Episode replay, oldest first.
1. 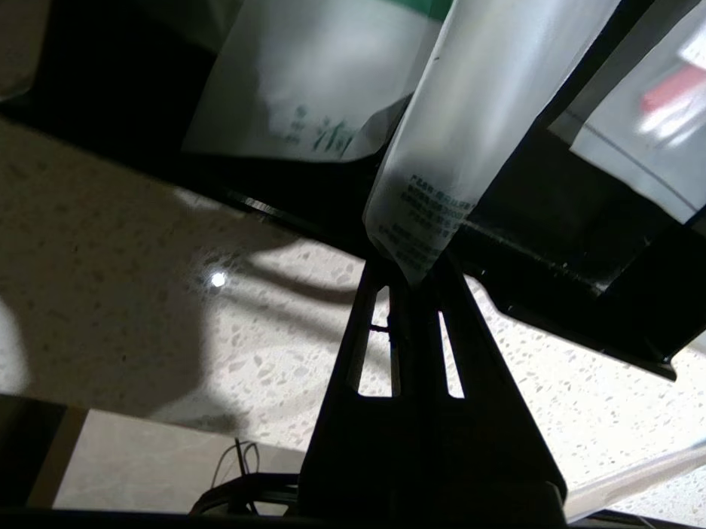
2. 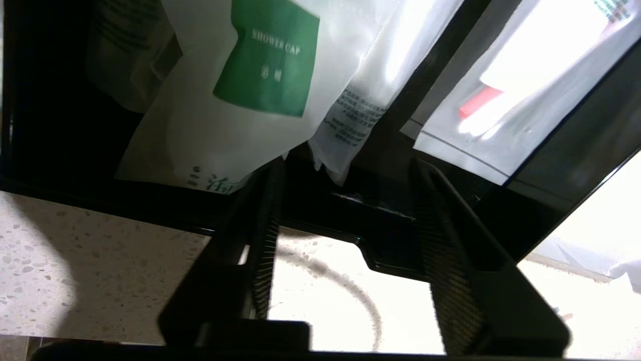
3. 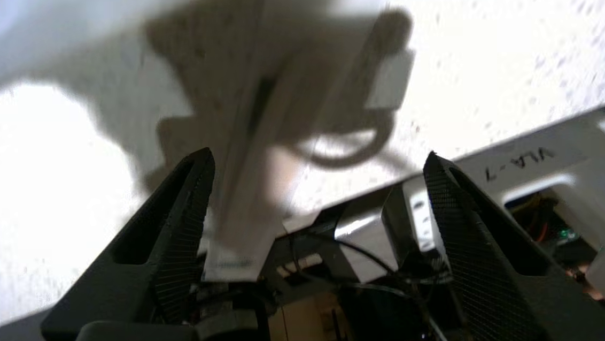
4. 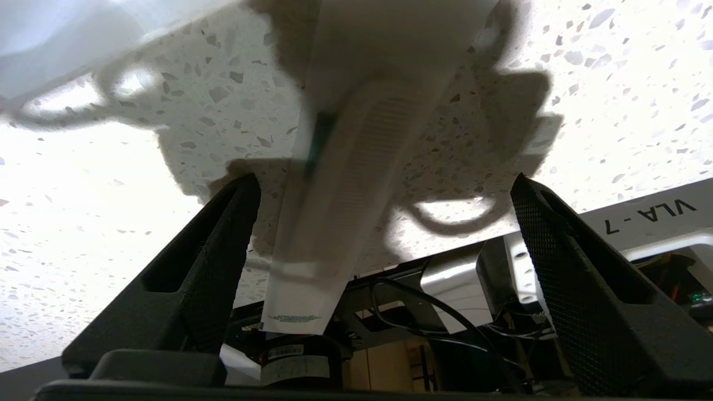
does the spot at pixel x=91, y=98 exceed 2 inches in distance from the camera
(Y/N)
Y
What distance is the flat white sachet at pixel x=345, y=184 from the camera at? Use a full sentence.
The distance between the lens and the flat white sachet at pixel x=345, y=184 is 5.2 inches.
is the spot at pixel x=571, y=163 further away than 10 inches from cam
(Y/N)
N
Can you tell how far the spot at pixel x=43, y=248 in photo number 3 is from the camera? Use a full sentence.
From where the picture was taken, the spot at pixel x=43, y=248 in photo number 3 is about 6.8 inches away.
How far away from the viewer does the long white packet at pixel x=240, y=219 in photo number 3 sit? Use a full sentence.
The camera depth at the long white packet at pixel x=240, y=219 in photo number 3 is 7.6 inches.
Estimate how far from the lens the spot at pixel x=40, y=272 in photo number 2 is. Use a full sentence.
In camera coordinates, the spot at pixel x=40, y=272 in photo number 2 has a depth of 6.1 inches.
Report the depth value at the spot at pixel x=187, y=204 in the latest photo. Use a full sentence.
Measured from the camera, the spot at pixel x=187, y=204 in the latest photo is 5.4 inches away.
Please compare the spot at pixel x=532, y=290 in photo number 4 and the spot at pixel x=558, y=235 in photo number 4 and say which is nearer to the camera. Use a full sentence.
Measured from the camera, the closer of the spot at pixel x=532, y=290 in photo number 4 and the spot at pixel x=558, y=235 in photo number 4 is the spot at pixel x=558, y=235 in photo number 4.
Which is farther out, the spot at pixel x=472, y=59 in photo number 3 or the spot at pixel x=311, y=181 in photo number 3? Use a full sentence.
Out of the spot at pixel x=472, y=59 in photo number 3 and the spot at pixel x=311, y=181 in photo number 3, the one further from the camera is the spot at pixel x=311, y=181 in photo number 3.
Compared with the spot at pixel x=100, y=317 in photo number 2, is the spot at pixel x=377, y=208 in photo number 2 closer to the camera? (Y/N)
Y
